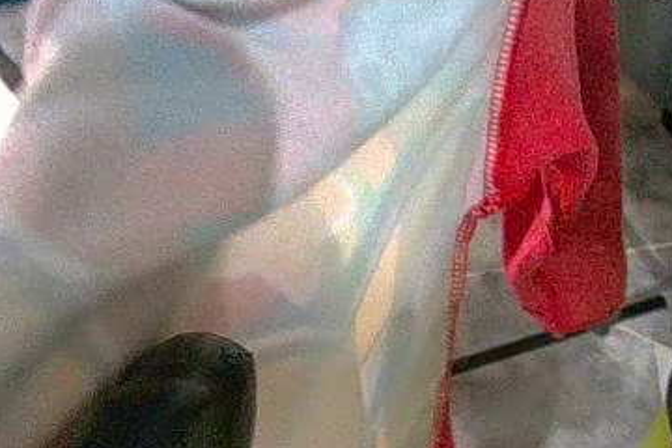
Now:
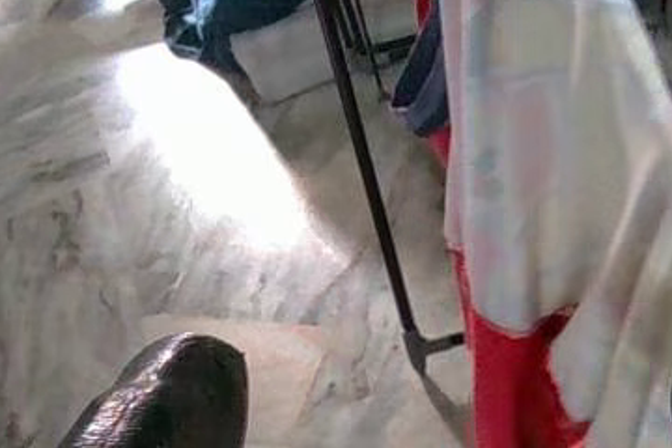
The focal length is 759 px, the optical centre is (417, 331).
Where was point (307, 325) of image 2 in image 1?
hidden
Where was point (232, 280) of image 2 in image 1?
hidden
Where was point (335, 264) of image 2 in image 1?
hidden
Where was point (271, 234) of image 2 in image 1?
hidden
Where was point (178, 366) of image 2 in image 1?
on the gripper
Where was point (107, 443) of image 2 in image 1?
on the gripper
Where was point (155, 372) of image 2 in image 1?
on the gripper
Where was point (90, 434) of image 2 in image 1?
on the gripper
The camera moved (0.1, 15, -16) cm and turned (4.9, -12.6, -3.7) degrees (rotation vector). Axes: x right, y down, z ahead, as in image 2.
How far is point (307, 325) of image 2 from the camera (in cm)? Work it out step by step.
Same point in image 1: hidden, so can't triangulate
Estimated depth ~ 110.6 cm
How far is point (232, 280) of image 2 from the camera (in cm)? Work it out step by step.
Same point in image 1: hidden, so can't triangulate
Estimated depth ~ 120.0 cm
